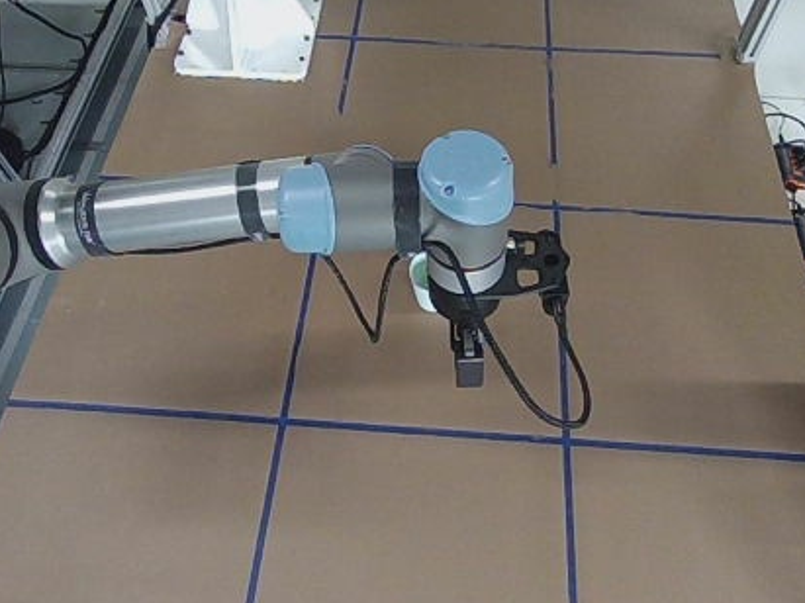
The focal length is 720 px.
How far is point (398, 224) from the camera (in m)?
0.584
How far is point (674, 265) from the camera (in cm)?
117.2
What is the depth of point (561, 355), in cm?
108.0
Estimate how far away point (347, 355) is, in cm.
107.8
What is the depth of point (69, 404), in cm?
103.7
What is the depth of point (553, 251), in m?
0.701
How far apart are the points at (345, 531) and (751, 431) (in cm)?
57.5
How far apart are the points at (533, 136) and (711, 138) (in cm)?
32.8
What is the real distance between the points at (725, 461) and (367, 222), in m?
0.696
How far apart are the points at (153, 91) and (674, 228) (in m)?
0.991
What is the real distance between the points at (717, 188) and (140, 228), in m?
0.966
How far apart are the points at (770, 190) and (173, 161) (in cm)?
105.3
